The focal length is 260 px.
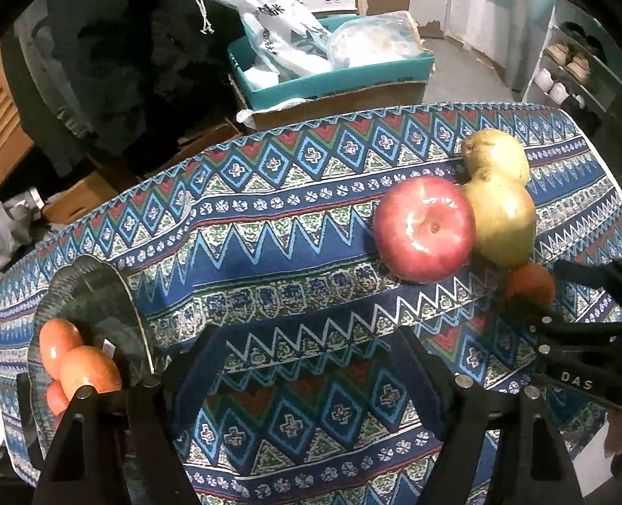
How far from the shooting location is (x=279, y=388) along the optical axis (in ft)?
0.481

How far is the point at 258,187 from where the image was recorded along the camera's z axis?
214mm

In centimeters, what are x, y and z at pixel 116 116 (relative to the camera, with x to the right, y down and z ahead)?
(-34.2, -24.4, 31.7)

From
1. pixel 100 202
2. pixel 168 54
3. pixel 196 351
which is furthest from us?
pixel 100 202

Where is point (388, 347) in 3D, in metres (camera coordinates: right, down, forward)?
(0.054, 0.065, 0.166)

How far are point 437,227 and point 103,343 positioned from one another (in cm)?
30.5

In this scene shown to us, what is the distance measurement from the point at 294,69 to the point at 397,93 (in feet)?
0.625

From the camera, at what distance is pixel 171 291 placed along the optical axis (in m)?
0.191

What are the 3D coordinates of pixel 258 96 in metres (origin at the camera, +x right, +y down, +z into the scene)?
(-0.076, -0.231, 0.329)

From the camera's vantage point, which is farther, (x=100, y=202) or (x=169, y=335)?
(x=100, y=202)

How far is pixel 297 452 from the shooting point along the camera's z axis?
12.7 centimetres

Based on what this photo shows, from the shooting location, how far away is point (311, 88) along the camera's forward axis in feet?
1.122

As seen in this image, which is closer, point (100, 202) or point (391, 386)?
point (391, 386)

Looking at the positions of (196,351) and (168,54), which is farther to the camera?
(168,54)

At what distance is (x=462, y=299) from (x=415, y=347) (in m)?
0.117

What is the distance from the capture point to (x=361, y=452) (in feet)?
0.426

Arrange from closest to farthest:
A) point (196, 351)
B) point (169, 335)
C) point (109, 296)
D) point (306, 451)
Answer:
point (196, 351) → point (306, 451) → point (169, 335) → point (109, 296)

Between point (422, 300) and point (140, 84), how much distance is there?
56.7 centimetres

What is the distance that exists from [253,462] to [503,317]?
21.4 cm

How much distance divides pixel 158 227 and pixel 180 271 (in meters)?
0.065

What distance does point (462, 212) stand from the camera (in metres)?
0.142

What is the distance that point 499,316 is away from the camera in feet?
0.552

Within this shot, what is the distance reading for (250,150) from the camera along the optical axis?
0.742 ft
